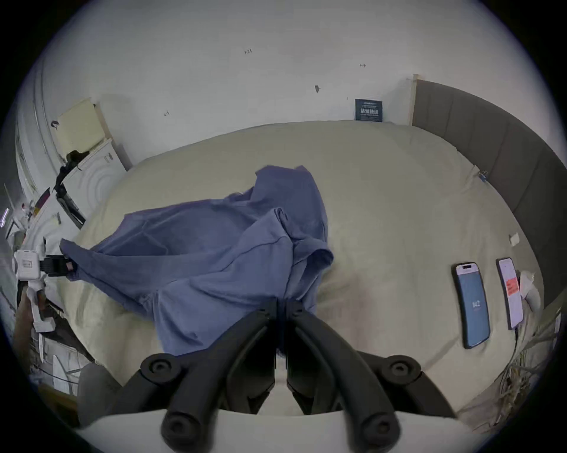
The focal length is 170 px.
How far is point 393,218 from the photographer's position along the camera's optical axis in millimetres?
274

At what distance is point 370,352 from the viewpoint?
151 millimetres

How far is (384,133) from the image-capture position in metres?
0.577

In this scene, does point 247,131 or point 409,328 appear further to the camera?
point 247,131

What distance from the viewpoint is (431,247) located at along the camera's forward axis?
21.9 centimetres

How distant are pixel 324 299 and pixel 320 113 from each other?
3.266 feet

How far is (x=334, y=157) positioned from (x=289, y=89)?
0.644 m

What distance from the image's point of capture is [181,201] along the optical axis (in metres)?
0.410

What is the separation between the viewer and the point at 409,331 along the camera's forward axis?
154mm

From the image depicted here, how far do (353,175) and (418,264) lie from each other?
25.2 cm

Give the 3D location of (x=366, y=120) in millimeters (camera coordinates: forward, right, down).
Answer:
(811, 504, -648)

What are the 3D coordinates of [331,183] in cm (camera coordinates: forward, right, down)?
(36.4, 10.9, -9.9)

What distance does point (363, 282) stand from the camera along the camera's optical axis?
0.213 meters

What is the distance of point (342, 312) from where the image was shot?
193mm

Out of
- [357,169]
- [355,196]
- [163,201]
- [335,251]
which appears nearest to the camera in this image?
[335,251]

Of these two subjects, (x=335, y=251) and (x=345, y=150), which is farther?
(x=345, y=150)

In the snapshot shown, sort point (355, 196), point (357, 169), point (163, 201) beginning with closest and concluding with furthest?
1. point (355, 196)
2. point (357, 169)
3. point (163, 201)

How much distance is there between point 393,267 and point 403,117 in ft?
3.637

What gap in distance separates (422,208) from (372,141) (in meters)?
0.367

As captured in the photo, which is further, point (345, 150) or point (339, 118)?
point (339, 118)

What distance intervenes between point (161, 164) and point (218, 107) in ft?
1.582

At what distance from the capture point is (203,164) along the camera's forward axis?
22.22 inches

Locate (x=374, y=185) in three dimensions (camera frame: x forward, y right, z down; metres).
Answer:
(0.339, 0.206, -0.093)
